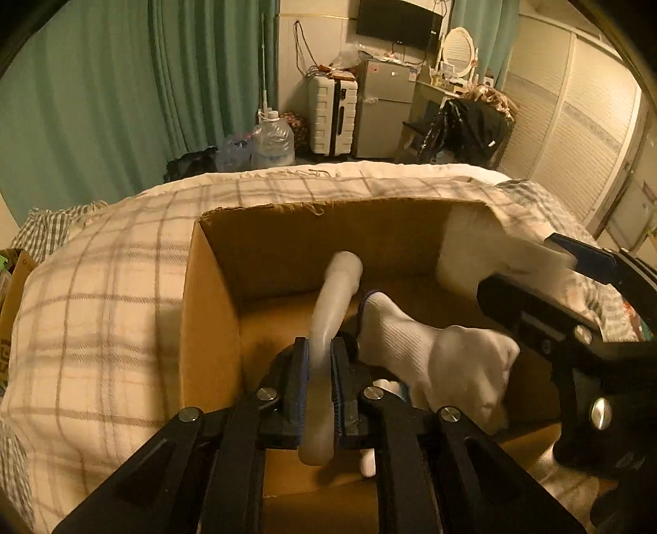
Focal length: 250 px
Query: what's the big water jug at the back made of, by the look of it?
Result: clear plastic
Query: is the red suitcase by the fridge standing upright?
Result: It's standing upright, but the suitcase is white or silver, not red.
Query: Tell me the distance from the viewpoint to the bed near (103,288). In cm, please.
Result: 15.8 centimetres.
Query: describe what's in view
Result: A black gripper holds a pale curved tube over an open cardboard box with white knitted fabric in it, on a plaid-covered bed, with green curtains, a suitcase and a small fridge behind.
